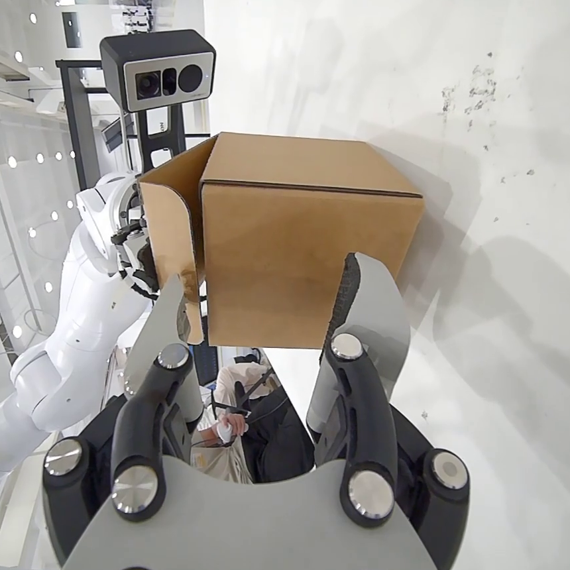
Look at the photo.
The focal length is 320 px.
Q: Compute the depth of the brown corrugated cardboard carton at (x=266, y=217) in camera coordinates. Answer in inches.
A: 4.6
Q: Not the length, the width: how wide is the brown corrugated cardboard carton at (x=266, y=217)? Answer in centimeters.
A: 10.3
